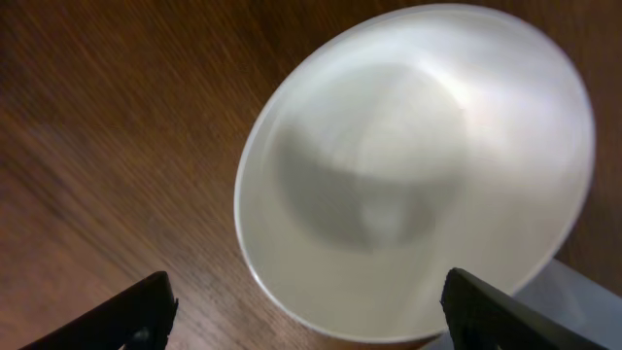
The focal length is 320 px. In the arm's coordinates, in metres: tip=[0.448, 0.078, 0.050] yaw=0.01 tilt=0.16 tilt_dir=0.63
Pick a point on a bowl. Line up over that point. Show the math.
Bowl: at (418, 160)
Spot straight below the gripper: (294, 202)
Error right in the image ≈ 0.059 m
Error up in the image ≈ 0.019 m
Image right, in the arm's axes = (cos(yaw), sin(yaw)) = (cos(0.01), sin(0.01)) = (1.000, 0.010)
Image up, in the arm's axes = (-sin(yaw), cos(yaw)) = (-0.010, 1.000)
Move = error right × image right + error up × image up = 0.059 × (1.000, 0.010) + 0.019 × (-0.010, 1.000) = (0.059, 0.020) m
Goal = tip + move = (0.448, 0.078) + (0.059, 0.020) = (0.507, 0.098) m
Length of the move = √(0.059² + 0.020²) = 0.062 m
Lined up already (within 0.02 m)? 0.062 ≥ 0.02, so no
